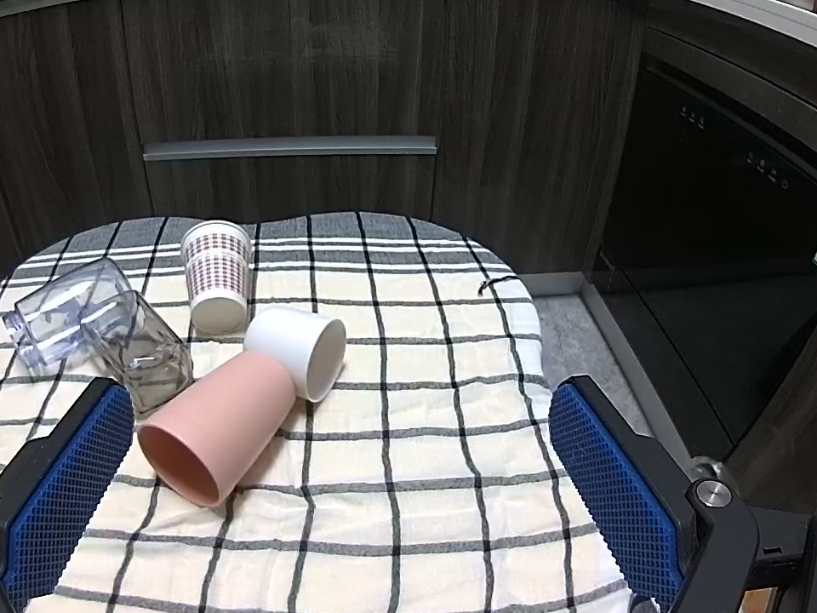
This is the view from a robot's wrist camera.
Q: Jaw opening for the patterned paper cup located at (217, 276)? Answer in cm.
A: The estimated width of the patterned paper cup located at (217, 276) is 6.0 centimeters.
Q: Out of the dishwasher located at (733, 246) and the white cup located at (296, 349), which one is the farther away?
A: Of the dishwasher located at (733, 246) and the white cup located at (296, 349), the more remote from the camera is the dishwasher.
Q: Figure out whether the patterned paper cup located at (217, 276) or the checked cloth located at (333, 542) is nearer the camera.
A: Checking the checked cloth located at (333, 542) against the patterned paper cup located at (217, 276), the one with less depth is the checked cloth.
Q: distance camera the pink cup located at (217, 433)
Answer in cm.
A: From the viewpoint of this photo, the pink cup located at (217, 433) is 30.7 centimeters away.
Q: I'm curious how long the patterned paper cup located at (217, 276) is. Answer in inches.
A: The longest side of the patterned paper cup located at (217, 276) is approximately 4.4 inches.
